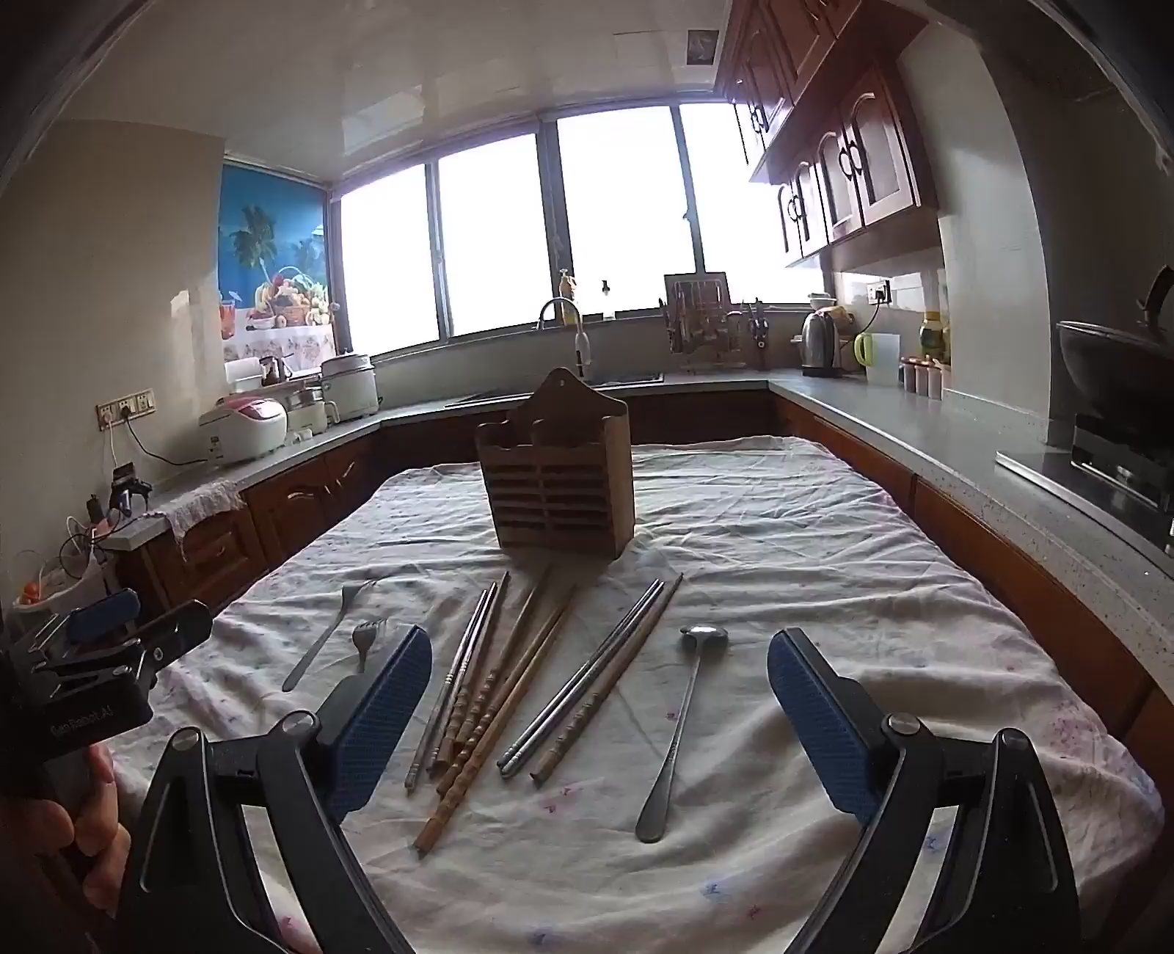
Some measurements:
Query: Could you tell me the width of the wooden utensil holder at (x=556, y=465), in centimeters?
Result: 15.7cm
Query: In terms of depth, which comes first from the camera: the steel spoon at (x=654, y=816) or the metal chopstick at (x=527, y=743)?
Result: The steel spoon
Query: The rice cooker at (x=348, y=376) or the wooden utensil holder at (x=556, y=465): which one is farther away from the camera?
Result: The rice cooker
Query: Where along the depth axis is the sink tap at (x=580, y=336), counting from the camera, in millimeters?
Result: 1811mm
